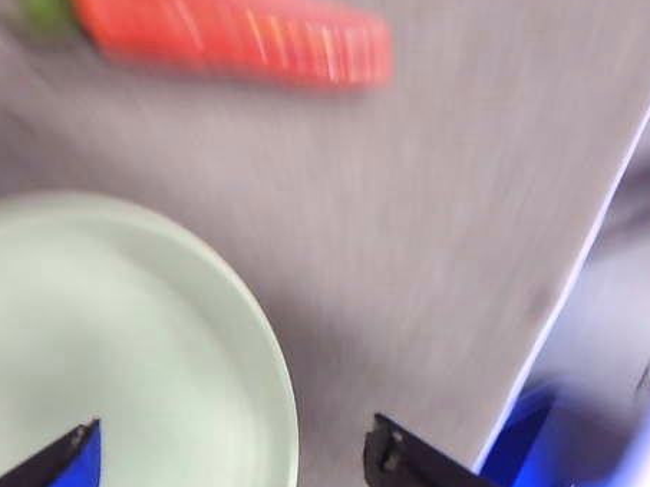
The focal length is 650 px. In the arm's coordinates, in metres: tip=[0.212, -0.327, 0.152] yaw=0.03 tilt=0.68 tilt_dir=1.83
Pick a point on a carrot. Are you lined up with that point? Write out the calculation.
Carrot: at (225, 26)
Spot straight below the gripper: (301, 474)
Offset right in the picture ≈ -0.021 m
Offset up in the picture ≈ 0.187 m
Picture right, in the arm's axes = (cos(yaw), sin(yaw)) = (cos(0.03), sin(0.03)) = (1.000, 0.030)
Picture up, in the arm's axes = (-sin(yaw), cos(yaw)) = (-0.030, 1.000)
Move = offset right × picture right + offset up × picture up = -0.021 × (1.000, 0.030) + 0.187 × (-0.030, 1.000) = (-0.027, 0.186) m
New position = tip + move = (0.212, -0.327) + (-0.027, 0.186) = (0.185, -0.141) m
Distance to move = √((-0.027)² + 0.186²) = 0.188 m
Lined up (within 0.02 m)? 0.188 ≥ 0.02, so no
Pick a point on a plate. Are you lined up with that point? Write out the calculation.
Plate: at (38, 392)
Spot straight below the gripper: (301, 474)
Offset right in the picture ≈ -0.114 m
Offset up in the picture ≈ 0.036 m
Picture right, in the arm's axes = (cos(yaw), sin(yaw)) = (cos(0.03), sin(0.03)) = (1.000, 0.030)
Picture up, in the arm's axes = (-sin(yaw), cos(yaw)) = (-0.030, 1.000)
Move = offset right × picture right + offset up × picture up = -0.114 × (1.000, 0.030) + 0.036 × (-0.030, 1.000) = (-0.115, 0.033) m
New position = tip + move = (0.212, -0.327) + (-0.115, 0.033) = (0.097, -0.294) m
Distance to move = √((-0.115)² + 0.033²) = 0.120 m
Lined up (within 0.02 m)? 0.120 ≥ 0.02, so no
